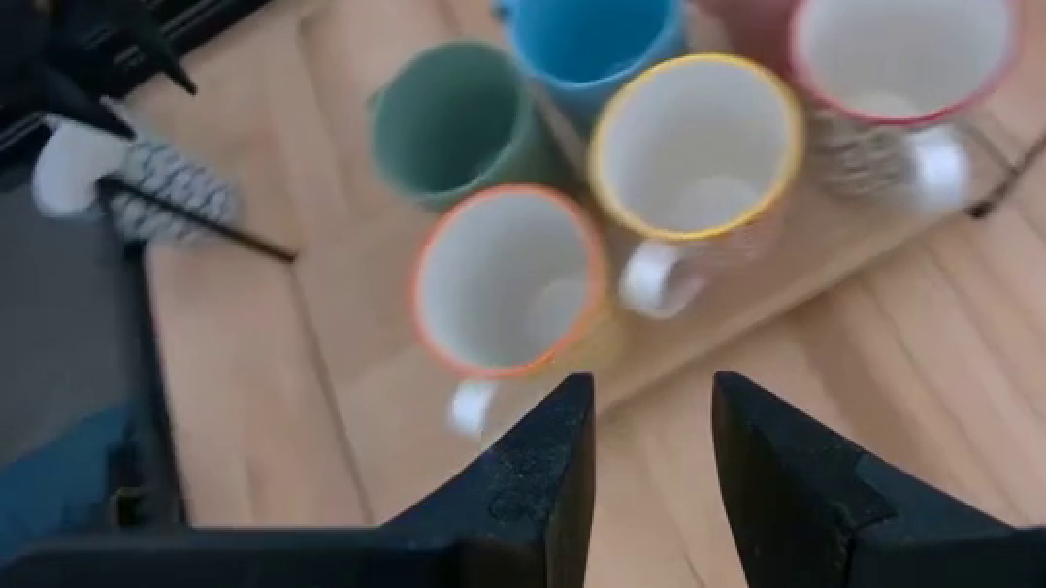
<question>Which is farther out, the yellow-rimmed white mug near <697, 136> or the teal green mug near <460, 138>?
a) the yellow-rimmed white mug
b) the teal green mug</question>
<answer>b</answer>
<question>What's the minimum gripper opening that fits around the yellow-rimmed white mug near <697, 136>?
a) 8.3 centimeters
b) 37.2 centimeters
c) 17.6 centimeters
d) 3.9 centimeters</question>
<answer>a</answer>
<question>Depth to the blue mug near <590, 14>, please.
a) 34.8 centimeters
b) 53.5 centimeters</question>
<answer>a</answer>
